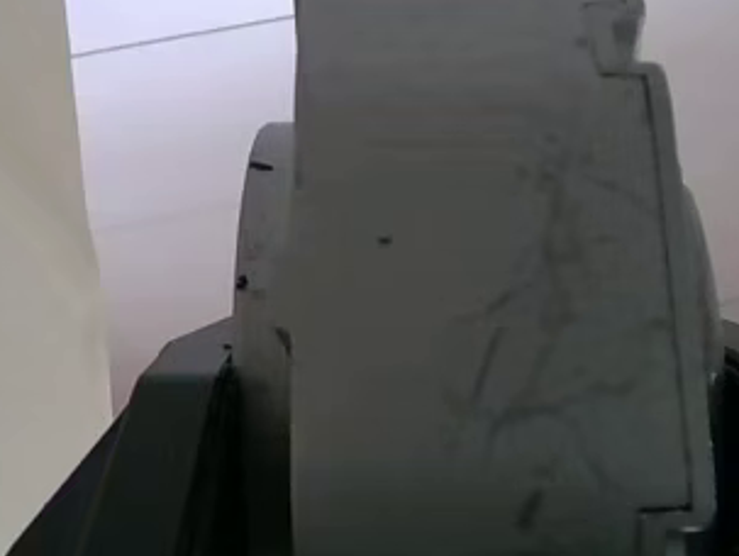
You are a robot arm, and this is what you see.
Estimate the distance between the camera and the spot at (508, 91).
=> 8.4cm
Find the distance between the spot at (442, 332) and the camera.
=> 7.3cm
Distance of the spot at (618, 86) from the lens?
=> 8.4cm
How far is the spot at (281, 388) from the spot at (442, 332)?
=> 1.7cm
